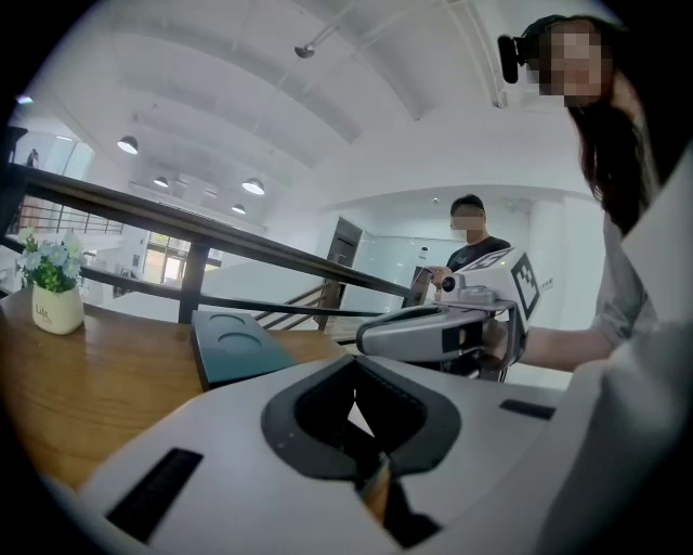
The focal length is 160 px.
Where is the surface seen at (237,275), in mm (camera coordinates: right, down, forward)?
(-1261, -20, 1639)

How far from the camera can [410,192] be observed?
1.946m

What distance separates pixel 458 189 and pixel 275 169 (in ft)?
14.465

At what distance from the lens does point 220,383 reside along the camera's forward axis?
0.154 meters

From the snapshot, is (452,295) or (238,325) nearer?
(452,295)

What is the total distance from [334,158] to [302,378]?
161.04 inches

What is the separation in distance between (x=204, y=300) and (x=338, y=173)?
3.363m

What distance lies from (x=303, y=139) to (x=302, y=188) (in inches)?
49.02

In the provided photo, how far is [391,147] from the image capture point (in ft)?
7.062

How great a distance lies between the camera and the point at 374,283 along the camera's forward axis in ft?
3.063

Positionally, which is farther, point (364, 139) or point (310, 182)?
point (310, 182)

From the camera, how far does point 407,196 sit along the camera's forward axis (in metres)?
2.078

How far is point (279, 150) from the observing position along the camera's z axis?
3.113m

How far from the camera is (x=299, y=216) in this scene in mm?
3838

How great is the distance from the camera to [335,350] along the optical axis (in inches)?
19.60

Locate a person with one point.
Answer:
[471,242]

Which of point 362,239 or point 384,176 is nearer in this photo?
point 384,176

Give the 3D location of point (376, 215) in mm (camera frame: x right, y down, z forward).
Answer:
(650, -1512, 3777)
